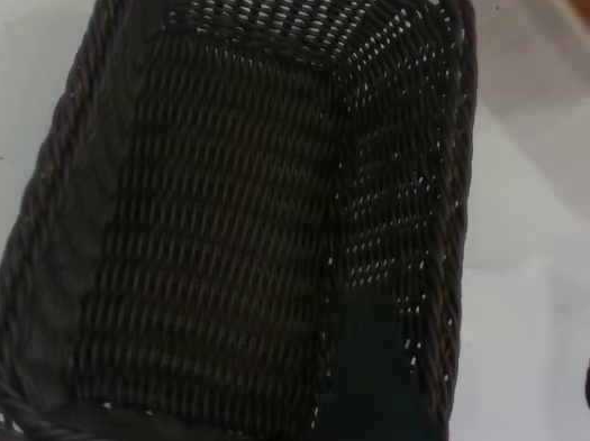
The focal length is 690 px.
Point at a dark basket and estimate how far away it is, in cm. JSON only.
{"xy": [242, 201], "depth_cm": 41.1}
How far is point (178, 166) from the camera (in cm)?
41.1
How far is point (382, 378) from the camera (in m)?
0.335
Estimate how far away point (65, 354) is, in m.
0.352
